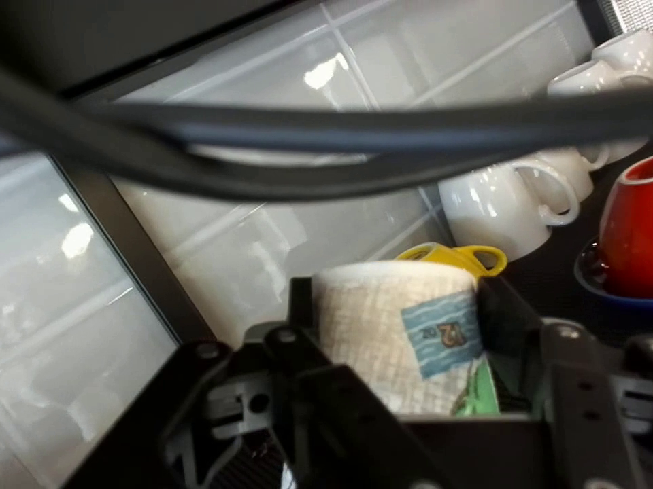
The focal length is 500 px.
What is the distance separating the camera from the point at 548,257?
16.59 inches

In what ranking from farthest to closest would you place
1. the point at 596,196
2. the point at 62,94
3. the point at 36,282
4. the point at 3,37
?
the point at 596,196 → the point at 36,282 → the point at 62,94 → the point at 3,37

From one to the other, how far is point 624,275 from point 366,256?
22.0 cm

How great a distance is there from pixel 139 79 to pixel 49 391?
23.2cm

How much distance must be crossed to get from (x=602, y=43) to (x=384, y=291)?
679 millimetres

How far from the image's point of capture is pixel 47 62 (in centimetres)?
28.5

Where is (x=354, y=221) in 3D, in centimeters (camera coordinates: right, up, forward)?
(2.6, 2.1, 47.0)

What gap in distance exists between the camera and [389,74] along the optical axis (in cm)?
51.0

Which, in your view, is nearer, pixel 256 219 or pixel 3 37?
pixel 3 37

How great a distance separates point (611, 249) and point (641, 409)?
215mm

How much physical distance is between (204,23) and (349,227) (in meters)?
0.211

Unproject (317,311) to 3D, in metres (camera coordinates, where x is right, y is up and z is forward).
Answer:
(-0.003, -0.021, 0.158)

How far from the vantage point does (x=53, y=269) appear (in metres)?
0.351

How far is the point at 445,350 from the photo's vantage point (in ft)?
0.483

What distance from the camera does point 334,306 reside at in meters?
0.155

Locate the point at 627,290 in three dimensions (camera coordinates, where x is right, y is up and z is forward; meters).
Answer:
(0.175, -0.027, 0.298)

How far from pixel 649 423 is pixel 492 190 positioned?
35.1 centimetres

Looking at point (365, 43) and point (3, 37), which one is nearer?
point (3, 37)

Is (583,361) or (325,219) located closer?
(583,361)

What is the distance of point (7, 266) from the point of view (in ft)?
1.108

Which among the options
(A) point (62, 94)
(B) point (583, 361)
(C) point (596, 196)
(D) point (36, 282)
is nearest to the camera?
(B) point (583, 361)

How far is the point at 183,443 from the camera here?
3.54 inches

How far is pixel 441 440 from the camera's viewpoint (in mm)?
91
